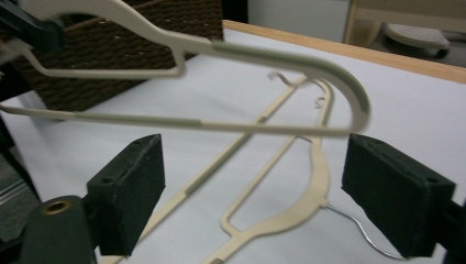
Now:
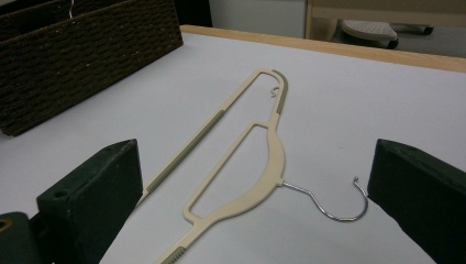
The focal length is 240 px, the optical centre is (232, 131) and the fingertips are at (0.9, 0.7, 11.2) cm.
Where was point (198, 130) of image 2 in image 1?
[238, 135]
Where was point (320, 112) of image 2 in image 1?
[368, 130]
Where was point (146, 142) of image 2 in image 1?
[184, 141]
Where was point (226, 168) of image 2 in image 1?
[267, 181]
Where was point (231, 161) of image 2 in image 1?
[272, 173]
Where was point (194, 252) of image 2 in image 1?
out of view
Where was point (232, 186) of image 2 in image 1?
[272, 201]
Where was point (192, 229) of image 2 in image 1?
[230, 241]
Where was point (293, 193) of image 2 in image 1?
[337, 216]
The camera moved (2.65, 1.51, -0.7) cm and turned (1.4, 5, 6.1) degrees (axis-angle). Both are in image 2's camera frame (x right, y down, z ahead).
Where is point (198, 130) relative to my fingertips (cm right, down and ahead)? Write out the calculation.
Match in image 1: (238, 135)
Lens distortion: small
With the camera's turn undone = (238, 135) rotated by (-1.4, -5, -6.1) degrees = (218, 141)
Parallax in x = 218 - 198 = 20 px
Pixels from centre = 218 - 232 = -14 px
Depth = (focal length * move right - pixels from centre * move ahead) / parallax = (240 * 2.65 - (-14) * (-0.7)) / 20 = (636 - 9.8) / 20 = 626.2 / 20 = 31.3 cm
Right of the camera = (x - centre x) * depth / focal length = (198 - 232) * 31.3 / 240 = -4.4 cm
Down from the camera = (y - centre y) * depth / focal length = (130 - 131) * 31.3 / 240 = -0.1 cm
From the fingertips = (right, down, depth) - fingertips = (-4.4, -0.1, 31.3) - (0.9, 0.7, 11.2) = (-5.3, -0.8, 20.1) cm
Between the fingers? no
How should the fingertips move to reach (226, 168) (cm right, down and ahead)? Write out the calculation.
Match in image 1: (267, 181)
Lens distortion: small
With the camera's turn undone = (267, 181) rotated by (-1.4, -5, -6.1) degrees = (251, 184)
Parallax in x = 251 - 226 = 25 px
Pixels from centre = 251 - 232 = 19 px
Depth = (focal length * move right - pixels from centre * move ahead) / parallax = (240 * 2.65 - 19 * (-0.7)) / 25 = (636 - (-13.3)) / 25 = 649.3 / 25 = 26.0 cm
Right of the camera = (x - centre x) * depth / focal length = (226 - 232) * 26.0 / 240 = -0.7 cm
Down from the camera = (y - centre y) * depth / focal length = (168 - 131) * 26.0 / 240 = 4.0 cm
From the fingertips = (right, down, depth) - fingertips = (-0.7, 4.0, 26.0) - (0.9, 0.7, 11.2) = (-1.6, 3.3, 14.8) cm
Between the fingers? no
